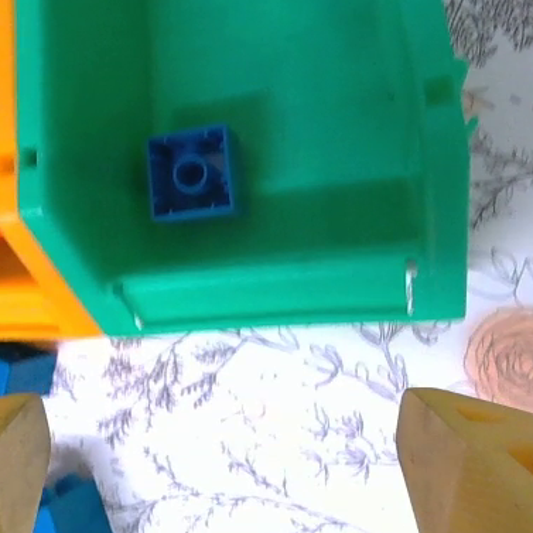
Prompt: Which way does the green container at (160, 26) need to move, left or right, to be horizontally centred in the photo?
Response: Right

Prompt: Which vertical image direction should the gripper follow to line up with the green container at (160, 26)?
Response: Up

